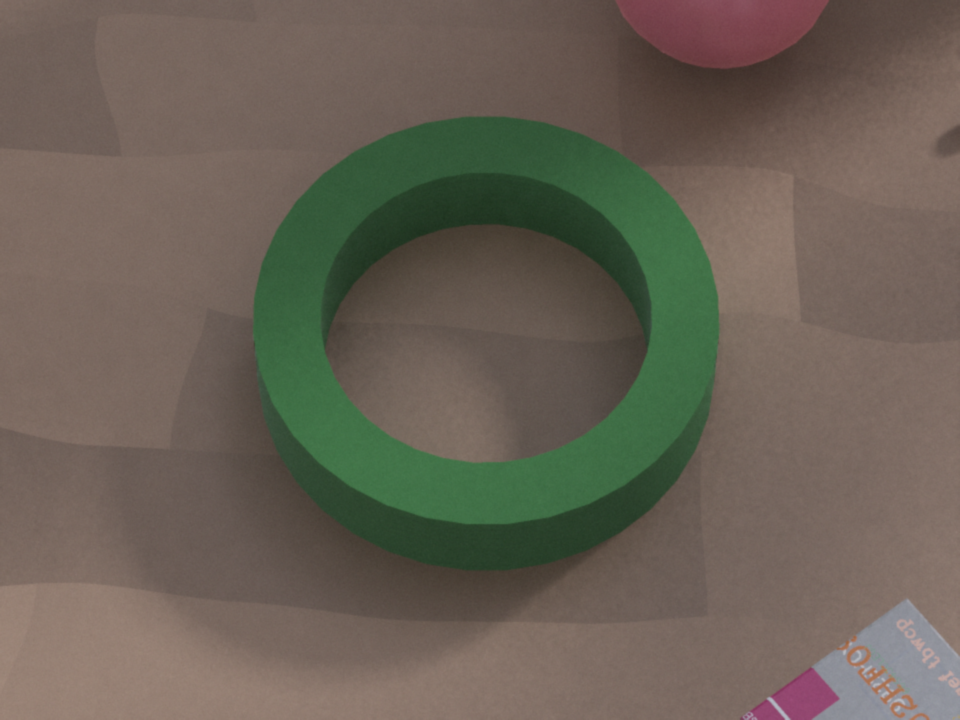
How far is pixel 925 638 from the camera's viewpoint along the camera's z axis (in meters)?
0.904

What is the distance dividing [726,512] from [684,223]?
0.068 meters

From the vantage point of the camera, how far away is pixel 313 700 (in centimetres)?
93.9

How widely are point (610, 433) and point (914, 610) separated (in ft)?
0.274

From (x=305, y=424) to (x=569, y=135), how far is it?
97 mm

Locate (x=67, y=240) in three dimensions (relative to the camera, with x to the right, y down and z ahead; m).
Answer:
(-0.098, -0.028, 0.996)

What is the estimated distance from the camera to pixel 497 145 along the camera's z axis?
3.215ft

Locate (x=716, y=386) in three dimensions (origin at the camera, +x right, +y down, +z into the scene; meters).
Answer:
(0.055, 0.006, 0.977)

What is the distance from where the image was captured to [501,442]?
970mm

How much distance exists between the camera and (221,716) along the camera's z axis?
937 mm

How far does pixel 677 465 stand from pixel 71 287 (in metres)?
0.151

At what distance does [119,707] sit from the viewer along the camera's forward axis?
0.938 meters

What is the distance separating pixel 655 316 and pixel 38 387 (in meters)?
0.145

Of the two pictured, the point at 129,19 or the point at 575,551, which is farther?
the point at 129,19

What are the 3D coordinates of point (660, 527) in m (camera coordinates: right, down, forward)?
(0.041, 0.038, 0.960)

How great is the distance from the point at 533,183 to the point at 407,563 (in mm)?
95

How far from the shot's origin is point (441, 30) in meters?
1.024

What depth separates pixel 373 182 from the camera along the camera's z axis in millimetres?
975

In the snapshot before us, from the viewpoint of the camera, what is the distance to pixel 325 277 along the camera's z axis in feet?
3.160
